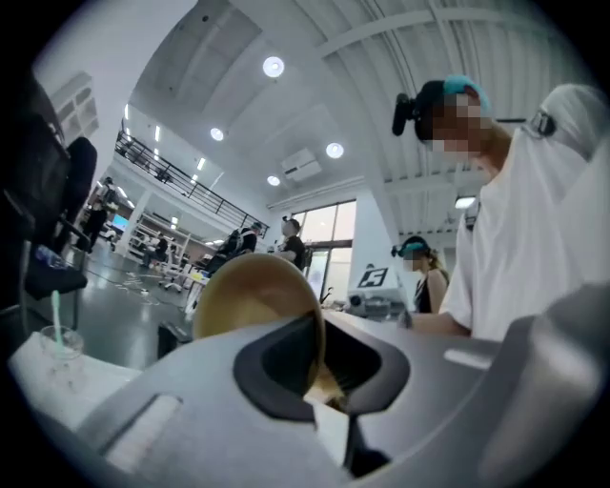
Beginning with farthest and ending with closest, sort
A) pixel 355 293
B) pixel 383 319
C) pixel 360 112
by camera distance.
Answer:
pixel 360 112
pixel 355 293
pixel 383 319

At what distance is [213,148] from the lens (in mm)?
4659

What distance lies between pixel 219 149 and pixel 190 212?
115.47 inches

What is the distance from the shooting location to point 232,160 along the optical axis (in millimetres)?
5348

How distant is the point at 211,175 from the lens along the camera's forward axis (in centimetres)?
522.8

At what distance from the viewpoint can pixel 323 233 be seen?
5.403 metres

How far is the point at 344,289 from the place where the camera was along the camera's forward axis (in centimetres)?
411.5

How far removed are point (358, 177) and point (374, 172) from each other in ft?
10.285

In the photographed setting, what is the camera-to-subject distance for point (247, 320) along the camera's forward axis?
0.129 meters

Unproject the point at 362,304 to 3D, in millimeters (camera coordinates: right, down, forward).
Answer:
(79, 97, 204)

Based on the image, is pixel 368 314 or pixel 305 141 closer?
pixel 368 314

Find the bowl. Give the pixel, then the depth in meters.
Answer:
[250,298], 0.132 meters

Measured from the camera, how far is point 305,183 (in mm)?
6049

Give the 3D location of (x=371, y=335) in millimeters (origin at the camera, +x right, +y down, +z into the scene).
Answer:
(34, 54, 70)

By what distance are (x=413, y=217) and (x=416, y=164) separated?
1.392 m

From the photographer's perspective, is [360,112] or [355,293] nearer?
[355,293]

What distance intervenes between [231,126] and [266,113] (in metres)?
1.557

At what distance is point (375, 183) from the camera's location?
1924mm
